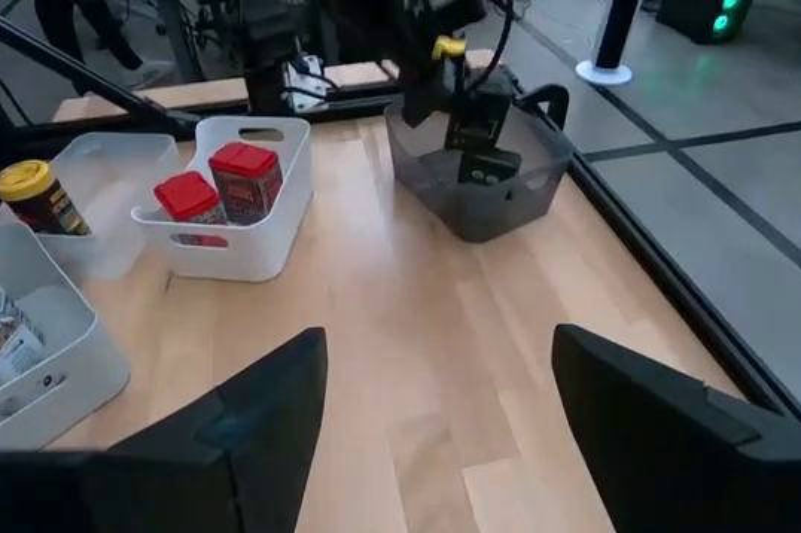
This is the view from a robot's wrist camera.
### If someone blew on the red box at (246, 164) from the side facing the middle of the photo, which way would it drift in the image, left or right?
Left

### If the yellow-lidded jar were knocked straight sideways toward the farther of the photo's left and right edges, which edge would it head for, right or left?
Right

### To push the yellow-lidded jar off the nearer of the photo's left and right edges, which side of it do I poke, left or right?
Right

